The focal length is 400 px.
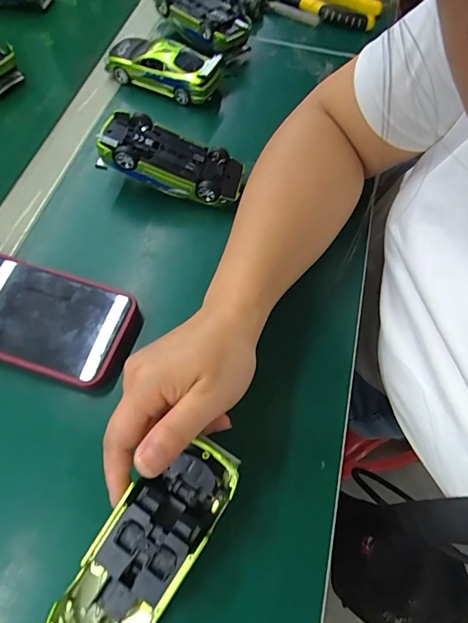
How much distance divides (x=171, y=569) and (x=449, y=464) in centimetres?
17.7

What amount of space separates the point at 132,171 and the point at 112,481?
25.5cm

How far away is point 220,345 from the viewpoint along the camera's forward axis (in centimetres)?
24.4

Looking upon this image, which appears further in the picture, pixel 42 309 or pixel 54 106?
pixel 54 106

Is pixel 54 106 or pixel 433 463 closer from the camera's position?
pixel 433 463

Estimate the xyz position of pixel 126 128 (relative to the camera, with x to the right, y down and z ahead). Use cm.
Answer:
(-9.6, -16.2, 35.6)

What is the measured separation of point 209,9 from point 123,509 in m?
0.51

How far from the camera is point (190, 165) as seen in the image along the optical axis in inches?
14.13

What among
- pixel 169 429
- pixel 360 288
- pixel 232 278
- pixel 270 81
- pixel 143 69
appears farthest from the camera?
pixel 270 81

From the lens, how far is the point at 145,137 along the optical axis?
0.35 meters

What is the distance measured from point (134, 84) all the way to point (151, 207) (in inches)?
6.58

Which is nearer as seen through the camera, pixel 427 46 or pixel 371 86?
pixel 427 46

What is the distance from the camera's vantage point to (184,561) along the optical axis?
22.0 cm

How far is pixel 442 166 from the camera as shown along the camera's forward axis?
26.6 centimetres

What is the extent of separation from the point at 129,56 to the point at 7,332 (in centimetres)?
31.8

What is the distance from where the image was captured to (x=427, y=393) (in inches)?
10.72

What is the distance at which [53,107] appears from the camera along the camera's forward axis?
48.1cm

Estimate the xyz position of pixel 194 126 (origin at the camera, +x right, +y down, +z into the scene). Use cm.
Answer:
(-4.3, -20.2, 43.7)

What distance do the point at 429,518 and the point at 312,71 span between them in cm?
47.3

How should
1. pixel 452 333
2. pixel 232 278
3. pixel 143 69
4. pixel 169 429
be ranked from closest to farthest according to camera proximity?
pixel 169 429, pixel 452 333, pixel 232 278, pixel 143 69

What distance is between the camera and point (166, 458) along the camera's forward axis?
21.1 cm

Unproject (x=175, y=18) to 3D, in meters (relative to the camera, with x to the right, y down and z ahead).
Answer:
(-0.068, -0.338, 0.463)

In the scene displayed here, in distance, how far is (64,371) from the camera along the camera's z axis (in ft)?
0.96
